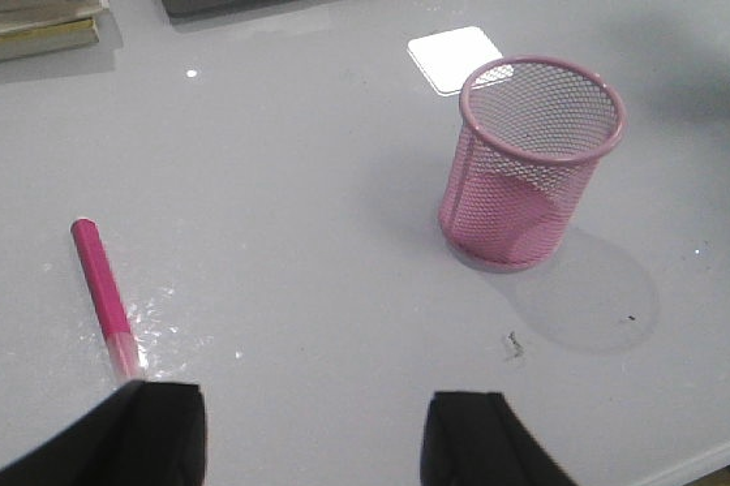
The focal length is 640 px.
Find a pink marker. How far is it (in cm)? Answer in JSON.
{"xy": [114, 322], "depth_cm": 36.5}
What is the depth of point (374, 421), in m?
0.346
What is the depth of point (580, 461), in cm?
33.5
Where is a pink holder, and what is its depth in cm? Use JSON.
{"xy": [542, 117], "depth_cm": 38.9}
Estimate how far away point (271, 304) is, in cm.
39.0
